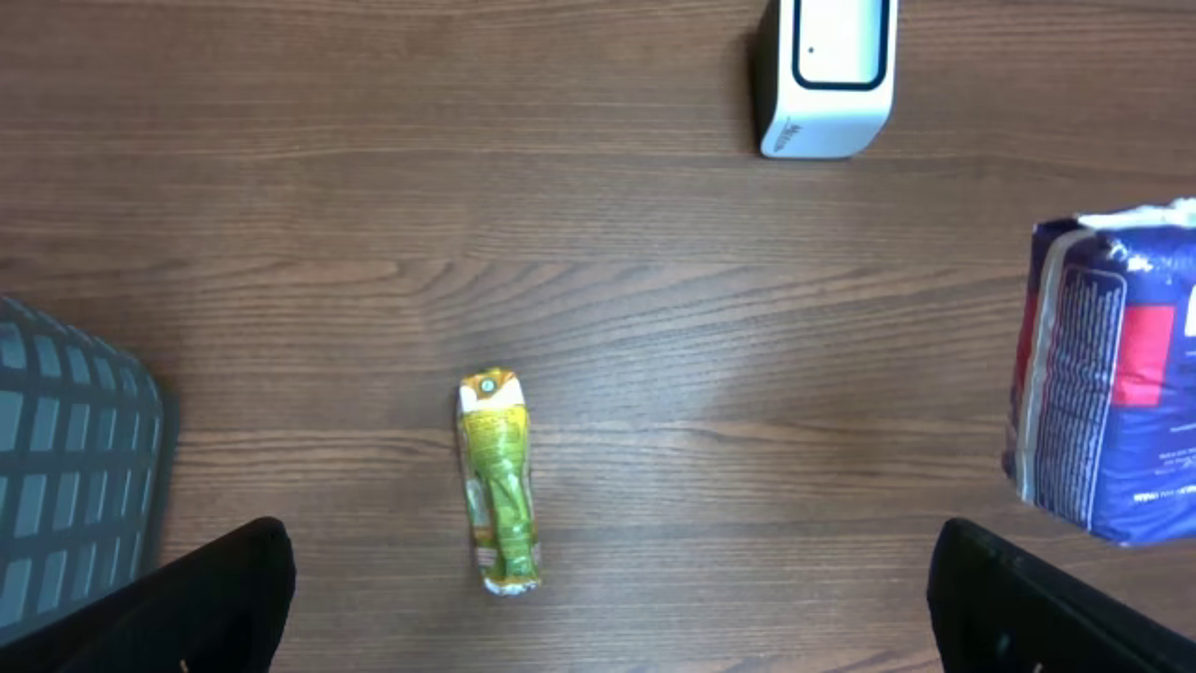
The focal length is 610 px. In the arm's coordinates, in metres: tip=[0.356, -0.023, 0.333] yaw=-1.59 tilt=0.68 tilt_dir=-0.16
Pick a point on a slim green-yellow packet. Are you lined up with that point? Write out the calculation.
Slim green-yellow packet: pixel (492, 410)
Going straight down, the gripper lands at: (540, 488)
Error right in the image: about -0.033 m
Error up in the image: about 0.049 m
Image right, in the arm's axes = (cos(yaw), sin(yaw)) = (cos(-1.59), sin(-1.59)) = (-0.019, -1.000)
Image up, in the arm's axes = (-sin(yaw), cos(yaw)) = (1.000, -0.019)
Move = error right * image right + error up * image up = -0.033 * (-0.019, -1.000) + 0.049 * (1.000, -0.019) = (0.050, 0.032) m
New position = tip + move = (0.356, -0.023) + (0.050, 0.032) = (0.406, 0.009) m
Length of the move = sqrt(0.050^2 + 0.032^2) = 0.059 m
Lined up (within 0.02 m)? 0.059 >= 0.02, so no
